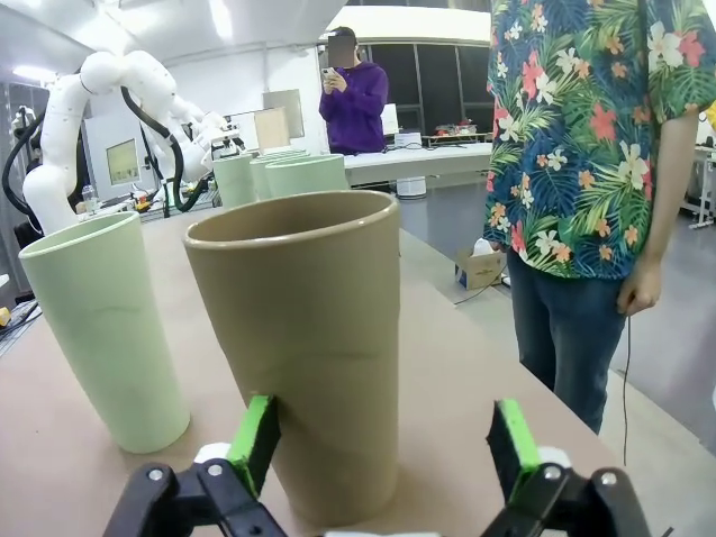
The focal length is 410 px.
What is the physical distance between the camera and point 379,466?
170 millimetres

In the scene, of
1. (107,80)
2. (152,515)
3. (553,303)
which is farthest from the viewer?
(107,80)

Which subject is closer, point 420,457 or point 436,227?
point 420,457

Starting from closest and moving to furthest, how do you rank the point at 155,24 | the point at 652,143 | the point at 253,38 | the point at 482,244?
the point at 652,143 < the point at 482,244 < the point at 155,24 < the point at 253,38

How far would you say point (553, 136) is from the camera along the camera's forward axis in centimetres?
54.4

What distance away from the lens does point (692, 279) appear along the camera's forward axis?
2.238 m

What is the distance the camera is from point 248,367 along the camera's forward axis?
0.134 m

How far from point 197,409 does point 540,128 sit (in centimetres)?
59.0

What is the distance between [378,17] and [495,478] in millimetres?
6487

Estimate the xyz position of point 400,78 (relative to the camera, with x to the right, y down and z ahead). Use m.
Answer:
(0.666, -2.990, 5.796)

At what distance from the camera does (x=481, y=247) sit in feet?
8.285

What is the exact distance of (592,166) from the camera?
1.730 ft

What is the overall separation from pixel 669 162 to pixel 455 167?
5.439 feet

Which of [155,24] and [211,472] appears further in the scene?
[155,24]

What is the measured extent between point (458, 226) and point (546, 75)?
3.534 metres

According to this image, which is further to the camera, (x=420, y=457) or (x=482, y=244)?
(x=482, y=244)

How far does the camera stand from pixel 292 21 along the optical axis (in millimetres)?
4657

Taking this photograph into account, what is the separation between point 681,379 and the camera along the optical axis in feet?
4.531

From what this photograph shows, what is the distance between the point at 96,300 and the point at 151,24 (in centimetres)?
490.8

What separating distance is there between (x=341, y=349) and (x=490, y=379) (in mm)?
204

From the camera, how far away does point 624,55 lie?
44.5cm

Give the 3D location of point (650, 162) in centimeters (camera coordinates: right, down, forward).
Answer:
(46.1, -17.2, 50.2)

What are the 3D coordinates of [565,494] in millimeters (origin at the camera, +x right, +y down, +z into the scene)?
(52, 56, 79)
